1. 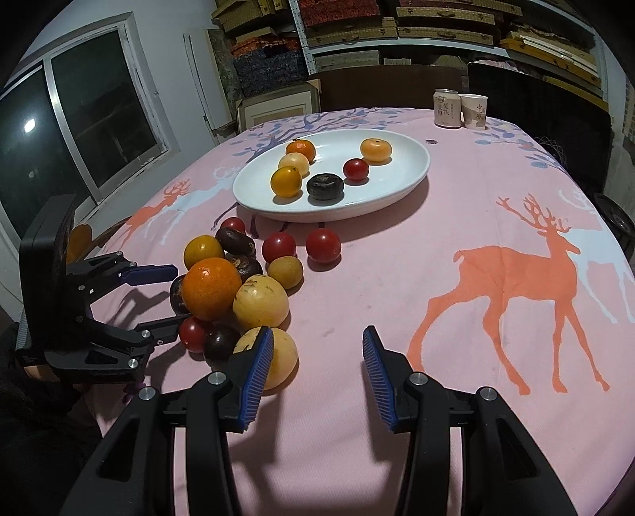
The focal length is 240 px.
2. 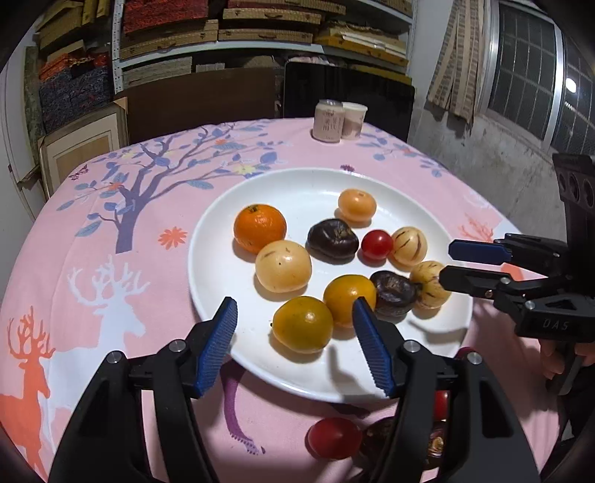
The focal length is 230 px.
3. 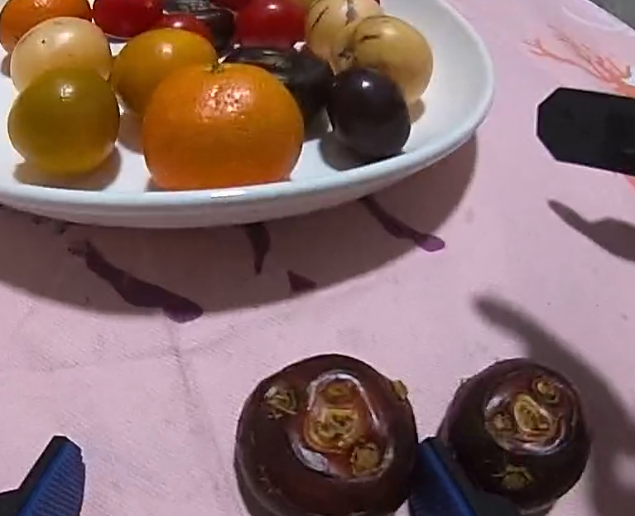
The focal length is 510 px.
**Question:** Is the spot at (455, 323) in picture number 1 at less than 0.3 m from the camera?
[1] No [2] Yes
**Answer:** 2

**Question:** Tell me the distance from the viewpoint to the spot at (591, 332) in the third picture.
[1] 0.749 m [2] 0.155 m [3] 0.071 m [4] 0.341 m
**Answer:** 2

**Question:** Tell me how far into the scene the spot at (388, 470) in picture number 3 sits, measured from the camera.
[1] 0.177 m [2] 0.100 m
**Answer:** 2

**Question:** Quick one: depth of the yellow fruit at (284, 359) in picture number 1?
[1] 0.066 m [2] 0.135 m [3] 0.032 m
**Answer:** 2

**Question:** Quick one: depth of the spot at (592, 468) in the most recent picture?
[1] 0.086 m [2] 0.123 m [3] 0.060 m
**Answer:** 2

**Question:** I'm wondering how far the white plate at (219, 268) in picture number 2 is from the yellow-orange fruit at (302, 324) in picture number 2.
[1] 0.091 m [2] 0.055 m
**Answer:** 1

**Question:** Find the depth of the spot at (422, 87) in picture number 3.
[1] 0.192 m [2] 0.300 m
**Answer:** 1

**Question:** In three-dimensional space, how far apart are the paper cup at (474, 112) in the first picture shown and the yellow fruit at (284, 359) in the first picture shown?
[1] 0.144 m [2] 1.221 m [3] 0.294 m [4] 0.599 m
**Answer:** 4

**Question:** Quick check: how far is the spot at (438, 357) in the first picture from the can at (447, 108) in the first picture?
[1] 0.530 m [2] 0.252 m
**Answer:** 1

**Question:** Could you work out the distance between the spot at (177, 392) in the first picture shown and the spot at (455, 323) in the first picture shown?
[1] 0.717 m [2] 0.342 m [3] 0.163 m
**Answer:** 3

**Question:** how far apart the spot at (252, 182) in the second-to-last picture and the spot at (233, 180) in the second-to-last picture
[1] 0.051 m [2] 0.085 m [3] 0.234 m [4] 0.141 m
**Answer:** 2

